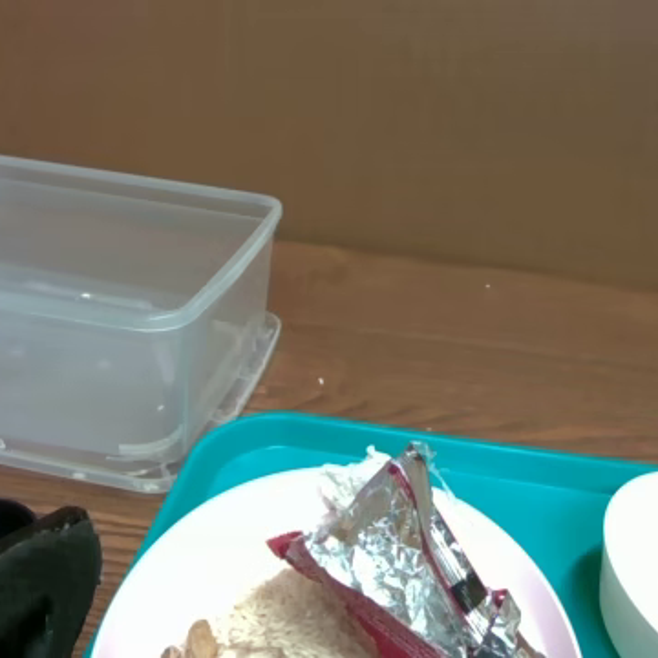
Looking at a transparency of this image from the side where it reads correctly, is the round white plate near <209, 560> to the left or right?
left
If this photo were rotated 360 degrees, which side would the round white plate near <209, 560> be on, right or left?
left
